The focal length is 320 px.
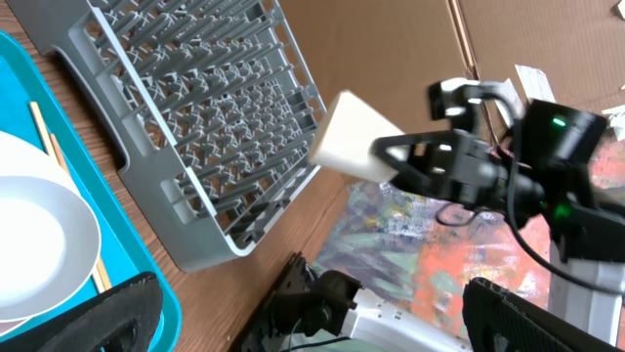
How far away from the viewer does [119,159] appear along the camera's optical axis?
1.336ft

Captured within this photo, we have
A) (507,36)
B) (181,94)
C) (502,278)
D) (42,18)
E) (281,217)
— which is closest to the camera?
(42,18)

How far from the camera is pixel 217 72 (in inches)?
22.87

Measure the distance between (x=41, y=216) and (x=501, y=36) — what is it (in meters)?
0.899

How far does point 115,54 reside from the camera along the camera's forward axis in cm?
34.5

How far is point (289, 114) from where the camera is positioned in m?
0.778

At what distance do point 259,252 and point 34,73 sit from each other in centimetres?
40.5

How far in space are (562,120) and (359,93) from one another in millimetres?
626

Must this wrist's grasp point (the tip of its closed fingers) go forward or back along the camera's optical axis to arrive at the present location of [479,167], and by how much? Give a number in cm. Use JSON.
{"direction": "forward", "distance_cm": 20.4}

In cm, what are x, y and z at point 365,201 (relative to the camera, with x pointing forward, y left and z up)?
(101.7, -16.8, -8.0)

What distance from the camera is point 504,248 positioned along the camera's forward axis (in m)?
0.919

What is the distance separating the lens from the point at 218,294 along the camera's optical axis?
1.571 ft

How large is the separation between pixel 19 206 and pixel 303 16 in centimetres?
77.5

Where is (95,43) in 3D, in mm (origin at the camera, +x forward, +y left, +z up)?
(342, 238, 145)

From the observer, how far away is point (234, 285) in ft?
1.681

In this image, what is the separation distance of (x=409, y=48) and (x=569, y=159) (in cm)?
58.5

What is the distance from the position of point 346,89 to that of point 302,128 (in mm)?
195

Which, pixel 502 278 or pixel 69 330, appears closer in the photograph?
pixel 69 330

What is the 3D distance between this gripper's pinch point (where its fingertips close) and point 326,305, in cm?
39.0

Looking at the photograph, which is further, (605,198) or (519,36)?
(519,36)

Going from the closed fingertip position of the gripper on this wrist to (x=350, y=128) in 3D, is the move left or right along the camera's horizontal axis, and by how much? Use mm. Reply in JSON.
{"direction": "right", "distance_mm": 35}

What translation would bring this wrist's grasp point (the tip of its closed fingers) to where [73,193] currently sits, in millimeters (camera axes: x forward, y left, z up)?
(209, 231, 18)

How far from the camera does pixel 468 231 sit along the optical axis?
939 millimetres

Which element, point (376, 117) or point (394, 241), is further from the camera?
point (394, 241)

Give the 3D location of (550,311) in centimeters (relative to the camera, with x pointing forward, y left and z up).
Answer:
(36.6, -27.7, -15.7)

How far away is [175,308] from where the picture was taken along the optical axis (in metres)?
0.399

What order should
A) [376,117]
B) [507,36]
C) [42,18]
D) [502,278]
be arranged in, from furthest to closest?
1. [502,278]
2. [507,36]
3. [42,18]
4. [376,117]
